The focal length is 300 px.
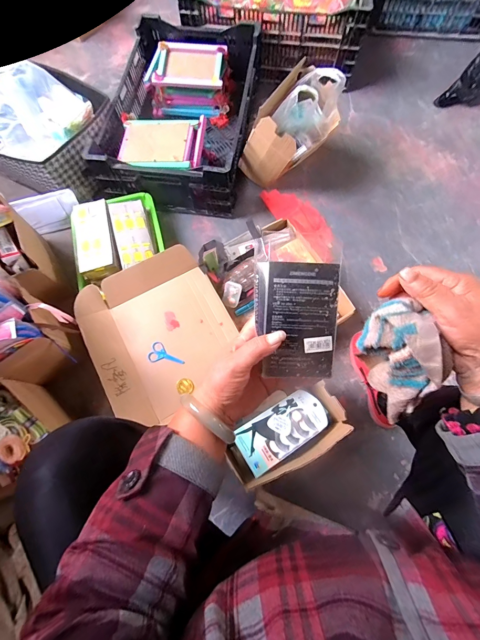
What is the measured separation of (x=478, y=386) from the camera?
270 mm

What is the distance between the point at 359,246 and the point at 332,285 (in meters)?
0.68

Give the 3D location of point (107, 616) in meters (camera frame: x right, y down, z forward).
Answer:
(-0.094, 0.210, 0.214)

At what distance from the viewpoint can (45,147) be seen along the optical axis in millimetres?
920

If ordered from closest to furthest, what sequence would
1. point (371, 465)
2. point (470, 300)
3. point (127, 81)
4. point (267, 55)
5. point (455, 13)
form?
1. point (470, 300)
2. point (371, 465)
3. point (127, 81)
4. point (267, 55)
5. point (455, 13)

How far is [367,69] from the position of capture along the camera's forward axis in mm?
1106

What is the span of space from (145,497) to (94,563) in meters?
0.06

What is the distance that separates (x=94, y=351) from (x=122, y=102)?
2.558 ft

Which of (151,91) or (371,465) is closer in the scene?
(371,465)

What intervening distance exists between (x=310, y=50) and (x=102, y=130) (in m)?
0.75

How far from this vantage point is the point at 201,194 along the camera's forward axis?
87.3 centimetres

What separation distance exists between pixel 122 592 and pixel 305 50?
1410mm

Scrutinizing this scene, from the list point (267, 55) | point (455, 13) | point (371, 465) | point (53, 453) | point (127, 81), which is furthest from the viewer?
point (455, 13)

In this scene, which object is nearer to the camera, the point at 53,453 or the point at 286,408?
the point at 53,453

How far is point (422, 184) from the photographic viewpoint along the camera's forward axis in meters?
1.00

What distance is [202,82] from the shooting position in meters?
0.96

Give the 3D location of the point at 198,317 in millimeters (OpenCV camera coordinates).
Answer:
(-104, -7, 761)

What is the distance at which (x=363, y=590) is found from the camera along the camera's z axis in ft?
0.66

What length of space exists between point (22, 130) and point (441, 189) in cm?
129.9

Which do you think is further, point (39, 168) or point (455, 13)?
point (455, 13)

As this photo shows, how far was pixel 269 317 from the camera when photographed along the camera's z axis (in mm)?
310

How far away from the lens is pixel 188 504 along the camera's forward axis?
275 mm

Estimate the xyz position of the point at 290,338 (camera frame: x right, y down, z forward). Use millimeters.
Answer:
(52, 19, 311)
